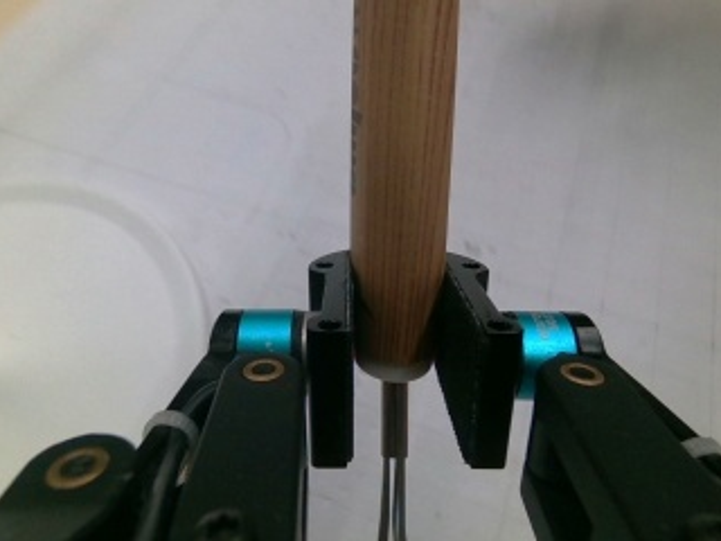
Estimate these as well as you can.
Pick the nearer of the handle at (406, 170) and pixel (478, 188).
Should be the handle at (406, 170).

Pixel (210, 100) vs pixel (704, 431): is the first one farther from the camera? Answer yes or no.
yes

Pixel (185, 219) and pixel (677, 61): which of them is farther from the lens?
It would be pixel (677, 61).

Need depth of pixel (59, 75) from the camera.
Somewhere near 305mm.

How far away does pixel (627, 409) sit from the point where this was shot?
Depth: 64mm.

